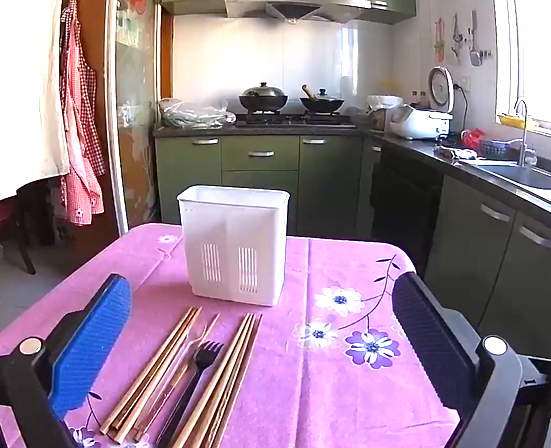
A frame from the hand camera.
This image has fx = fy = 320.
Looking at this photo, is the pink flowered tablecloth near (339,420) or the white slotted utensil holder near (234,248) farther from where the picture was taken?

white slotted utensil holder

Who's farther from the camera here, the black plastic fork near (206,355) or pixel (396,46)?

pixel (396,46)

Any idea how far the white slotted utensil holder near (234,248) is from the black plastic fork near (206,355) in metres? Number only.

0.144

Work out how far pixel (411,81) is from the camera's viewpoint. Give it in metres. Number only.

1.993

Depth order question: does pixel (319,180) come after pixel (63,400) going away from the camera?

Yep.

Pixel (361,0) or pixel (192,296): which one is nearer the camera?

pixel (192,296)

